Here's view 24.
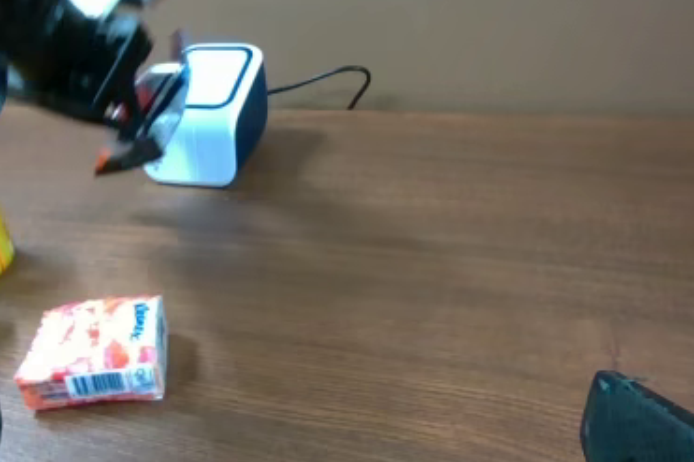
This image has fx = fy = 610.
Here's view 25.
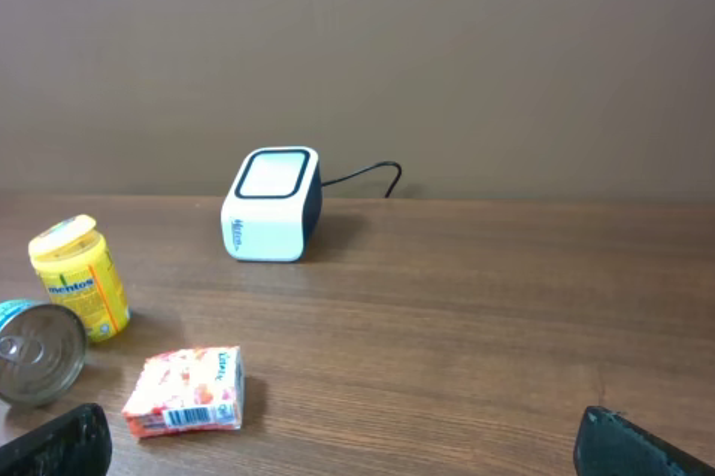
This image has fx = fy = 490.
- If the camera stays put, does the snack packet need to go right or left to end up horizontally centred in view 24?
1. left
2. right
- 2.
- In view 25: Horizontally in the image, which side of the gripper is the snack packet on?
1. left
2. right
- 1.
